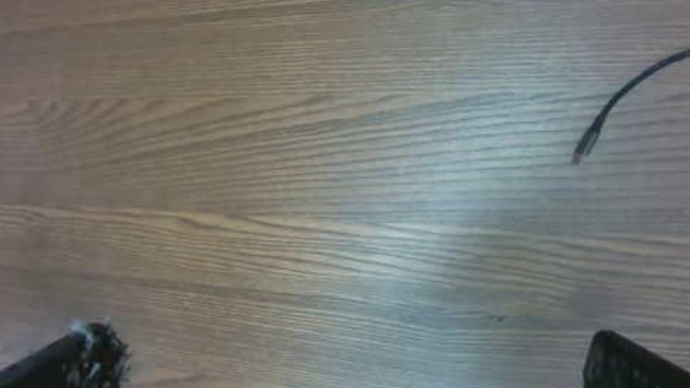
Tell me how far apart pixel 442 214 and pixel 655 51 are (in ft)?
0.725

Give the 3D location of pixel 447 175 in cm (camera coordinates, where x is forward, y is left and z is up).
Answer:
(41.9, -9.2, 1.6)

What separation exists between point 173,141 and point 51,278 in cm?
21.9

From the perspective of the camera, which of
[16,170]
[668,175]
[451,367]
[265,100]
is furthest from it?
[16,170]

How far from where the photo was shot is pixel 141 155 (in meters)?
0.513

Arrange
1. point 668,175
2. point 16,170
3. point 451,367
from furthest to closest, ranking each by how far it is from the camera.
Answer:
point 16,170
point 451,367
point 668,175

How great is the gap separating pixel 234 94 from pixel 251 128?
0.041m

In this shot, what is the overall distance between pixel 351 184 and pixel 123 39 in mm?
310

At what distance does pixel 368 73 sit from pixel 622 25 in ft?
0.722

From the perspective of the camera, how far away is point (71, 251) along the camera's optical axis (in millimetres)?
538

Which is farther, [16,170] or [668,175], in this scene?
[16,170]

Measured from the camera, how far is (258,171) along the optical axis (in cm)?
47.2

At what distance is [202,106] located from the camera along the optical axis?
0.493 meters

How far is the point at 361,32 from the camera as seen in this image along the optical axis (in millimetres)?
444

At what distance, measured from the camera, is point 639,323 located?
373mm

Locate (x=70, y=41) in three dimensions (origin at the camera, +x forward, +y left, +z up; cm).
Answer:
(54.5, 31.7, 17.7)

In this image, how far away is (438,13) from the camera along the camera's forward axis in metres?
0.424

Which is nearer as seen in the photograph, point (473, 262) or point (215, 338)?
point (473, 262)

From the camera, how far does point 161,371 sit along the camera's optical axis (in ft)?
1.644

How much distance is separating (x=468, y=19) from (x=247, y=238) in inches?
11.67

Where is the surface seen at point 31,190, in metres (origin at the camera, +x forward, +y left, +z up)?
(0.556, 0.365, 0.005)

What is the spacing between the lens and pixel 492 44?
410 mm
